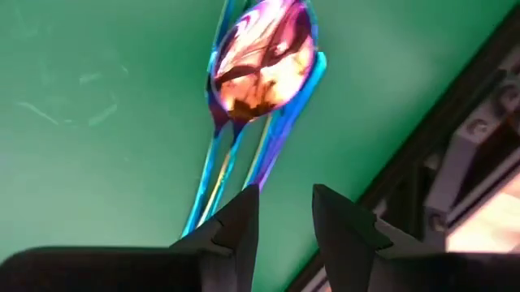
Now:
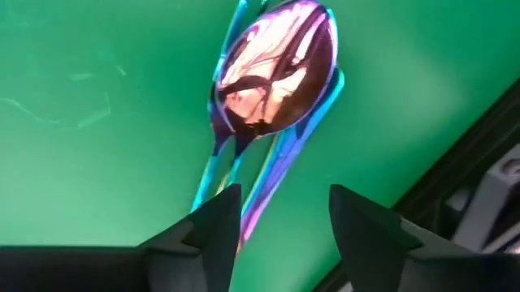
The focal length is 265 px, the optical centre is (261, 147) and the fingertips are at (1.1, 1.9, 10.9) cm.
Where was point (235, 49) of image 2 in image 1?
[226, 43]
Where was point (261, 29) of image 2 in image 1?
[249, 24]
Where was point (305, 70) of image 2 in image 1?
[290, 56]
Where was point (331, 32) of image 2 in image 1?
[310, 22]
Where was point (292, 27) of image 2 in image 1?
[275, 20]
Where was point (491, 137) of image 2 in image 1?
[459, 102]
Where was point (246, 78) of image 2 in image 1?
[238, 67]
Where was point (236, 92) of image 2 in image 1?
[231, 80]
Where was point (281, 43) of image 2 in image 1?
[266, 35]
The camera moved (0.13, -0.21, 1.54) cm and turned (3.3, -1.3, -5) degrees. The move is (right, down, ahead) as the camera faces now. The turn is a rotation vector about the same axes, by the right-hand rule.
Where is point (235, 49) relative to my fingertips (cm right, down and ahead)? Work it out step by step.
In image 1: (226, 43)
Lens distortion: small
Without the rotation = (226, 43) rotated by (-3.3, 1.3, 5) degrees = (241, 58)
Parallax in y = 58 − 49 = 9 px, too small to triangulate
Depth ≈ 9.7 cm
Right of the camera = (x − centre x) × depth / focal length = (235 − 261) × 9.7 / 265 = -1.0 cm
Down from the camera = (y − centre y) × depth / focal length = (49 − 147) × 9.7 / 265 = -3.6 cm
Offset = (right, down, depth) − fingertips = (-1.0, -3.6, 9.7) − (1.1, 1.9, 10.9) = (-2.1, -5.5, -1.2) cm
Between the fingers? no
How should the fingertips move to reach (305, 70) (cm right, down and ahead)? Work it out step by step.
In image 1: (290, 56)
Lens distortion: small
Without the rotation = (290, 56) rotated by (-3.3, 1.3, 5) degrees = (303, 76)
Parallax in y = 76 − 70 = 6 px, too small to triangulate
Depth ≈ 10.0 cm
Right of the camera = (x − centre x) × depth / focal length = (305 − 261) × 10.0 / 265 = 1.7 cm
Down from the camera = (y − centre y) × depth / focal length = (70 − 147) × 10.0 / 265 = -2.9 cm
Offset = (right, down, depth) − fingertips = (1.7, -2.9, 10.0) − (1.1, 1.9, 10.9) = (0.6, -4.8, -0.9) cm
Between the fingers? no
